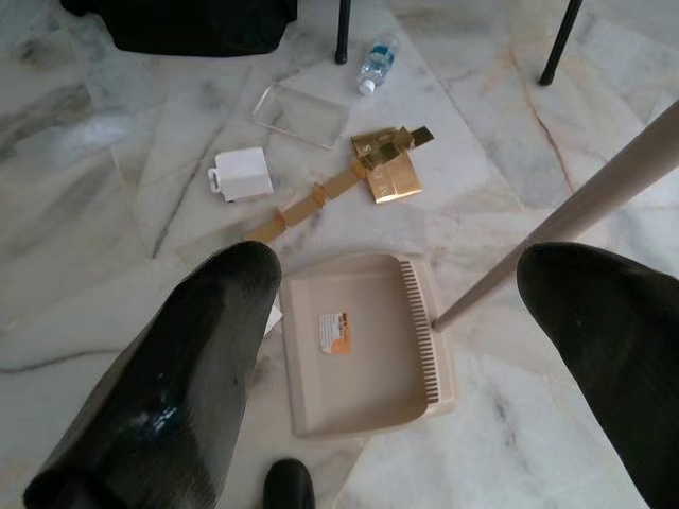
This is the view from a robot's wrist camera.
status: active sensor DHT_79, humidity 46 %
Quick one: depth of the spot at pixel (524, 71)? Roughly is fine. Don't use digits.
Eighty-six centimetres
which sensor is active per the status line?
The active sensor is DHT_79.
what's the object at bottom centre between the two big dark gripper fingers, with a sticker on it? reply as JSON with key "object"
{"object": "dustpan"}
Which is further into the scene, the spot at pixel (603, 183) or the beige dustpan at (365, 340)?
The beige dustpan at (365, 340)
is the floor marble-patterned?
Yes, the floor has a veined marble pattern.
How much further away from here is the spot at pixel (168, 40) than the spot at pixel (82, 354)? Roughly is fine. Don't use digits.
Sixteen centimetres
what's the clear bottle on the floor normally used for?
It's normally used for holding water or another drink.
